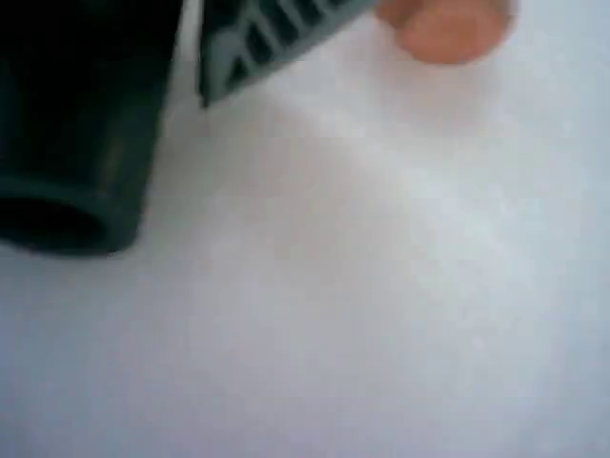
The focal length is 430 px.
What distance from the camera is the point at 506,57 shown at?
0.116 m

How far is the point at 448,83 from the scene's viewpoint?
0.391 ft

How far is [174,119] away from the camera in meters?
0.125

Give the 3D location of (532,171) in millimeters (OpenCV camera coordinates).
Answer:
(68, -15, 127)

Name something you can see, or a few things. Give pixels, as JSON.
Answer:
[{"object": "dark hollow cylindrical sleeve", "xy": [71, 124]}, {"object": "blurred copper-coloured blob", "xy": [446, 27]}]

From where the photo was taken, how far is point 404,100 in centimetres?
12.1

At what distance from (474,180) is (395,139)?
0.027 m

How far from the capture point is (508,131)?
12.3cm

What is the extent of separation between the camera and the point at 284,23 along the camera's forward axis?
7.6 centimetres

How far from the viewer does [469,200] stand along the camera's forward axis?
0.130 metres

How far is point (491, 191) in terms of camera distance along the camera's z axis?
12.9cm

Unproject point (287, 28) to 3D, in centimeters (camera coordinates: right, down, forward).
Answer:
(-0.2, -3.4, 7.7)
